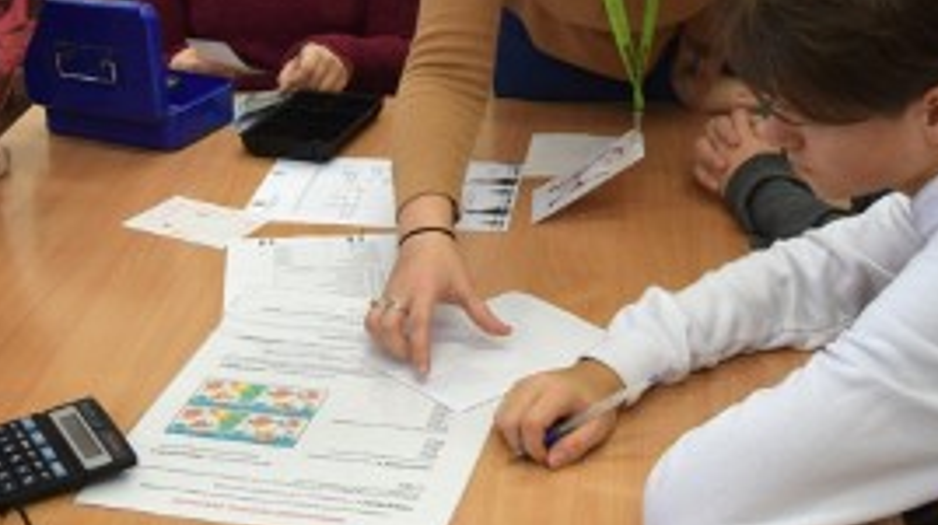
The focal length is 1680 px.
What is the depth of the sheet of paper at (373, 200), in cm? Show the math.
Opposite edges: (255, 192), (519, 195)
Actual size: about 30.5 cm
Size in pixels = sqrt((519 - 255)^2 + (195 - 192)^2) = 264 px
Distance from the camera = focal length * actual size / size in pixels = 1680 * 30.5 / 264 = 194.1 cm
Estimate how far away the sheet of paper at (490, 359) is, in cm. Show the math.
Opposite edges: (413, 372), (602, 331)
Actual size: about 17.7 cm
Size in pixels = sqrt((602 - 413)^2 + (372 - 331)^2) = 193 px
Distance from the camera = focal length * actual size / size in pixels = 1680 * 17.7 / 193 = 154.1 cm
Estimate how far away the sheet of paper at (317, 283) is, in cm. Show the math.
Opposite edges: (223, 274), (388, 274)
Actual size: about 16.8 cm
Size in pixels = 388 - 223 = 165 px
Distance from the camera = focal length * actual size / size in pixels = 1680 * 16.8 / 165 = 171.1 cm
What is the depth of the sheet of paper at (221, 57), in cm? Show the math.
Opposite edges: (186, 52), (256, 68)
Actual size: about 10.8 cm
Size in pixels = sqrt((256 - 186)^2 + (68 - 52)^2) = 72 px
Distance from the camera = focal length * actual size / size in pixels = 1680 * 10.8 / 72 = 252.0 cm
